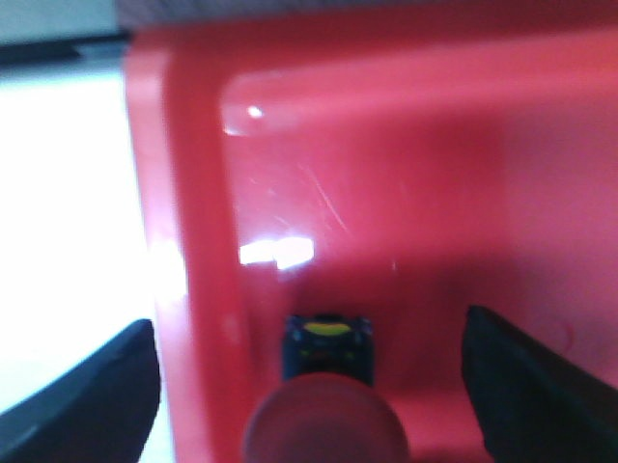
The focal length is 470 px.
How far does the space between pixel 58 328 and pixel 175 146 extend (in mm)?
90

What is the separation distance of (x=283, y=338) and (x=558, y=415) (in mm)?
117

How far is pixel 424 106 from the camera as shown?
7.00 inches

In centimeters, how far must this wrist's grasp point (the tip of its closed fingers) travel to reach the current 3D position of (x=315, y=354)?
2.9

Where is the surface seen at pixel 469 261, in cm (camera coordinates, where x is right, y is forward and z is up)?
(6.0, 18.0, -1.5)

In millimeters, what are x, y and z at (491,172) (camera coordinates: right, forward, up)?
(68, 179, 19)

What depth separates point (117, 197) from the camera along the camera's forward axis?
0.599 feet

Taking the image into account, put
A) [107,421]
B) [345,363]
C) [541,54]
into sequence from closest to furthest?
[107,421] < [345,363] < [541,54]

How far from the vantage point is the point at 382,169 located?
18.0 centimetres

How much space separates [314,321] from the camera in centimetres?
17.5

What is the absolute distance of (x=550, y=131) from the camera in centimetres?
17.7

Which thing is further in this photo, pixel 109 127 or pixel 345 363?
pixel 109 127

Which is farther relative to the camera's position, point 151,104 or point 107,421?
point 151,104

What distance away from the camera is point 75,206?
18.3cm

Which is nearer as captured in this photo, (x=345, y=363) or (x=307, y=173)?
(x=345, y=363)

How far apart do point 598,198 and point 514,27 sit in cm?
7.0

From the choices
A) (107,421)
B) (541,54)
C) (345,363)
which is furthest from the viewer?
(541,54)

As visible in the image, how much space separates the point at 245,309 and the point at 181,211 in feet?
0.154

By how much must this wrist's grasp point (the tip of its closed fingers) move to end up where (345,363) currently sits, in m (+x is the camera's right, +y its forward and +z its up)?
(0.009, 0.027, -0.012)

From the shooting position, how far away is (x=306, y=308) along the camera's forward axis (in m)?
0.181

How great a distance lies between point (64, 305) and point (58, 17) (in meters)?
0.104

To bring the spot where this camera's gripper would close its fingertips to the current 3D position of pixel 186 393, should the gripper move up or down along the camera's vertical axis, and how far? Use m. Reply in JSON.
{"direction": "down", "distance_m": 0.025}

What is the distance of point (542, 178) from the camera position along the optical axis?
17.8cm

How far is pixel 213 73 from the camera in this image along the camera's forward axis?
157 mm

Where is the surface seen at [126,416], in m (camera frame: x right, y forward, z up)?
(-0.037, 0.095, -0.039)

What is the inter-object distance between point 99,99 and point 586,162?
184 mm

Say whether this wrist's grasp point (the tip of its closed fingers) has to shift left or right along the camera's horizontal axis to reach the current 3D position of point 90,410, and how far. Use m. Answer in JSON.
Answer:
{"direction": "left", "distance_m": 0.039}
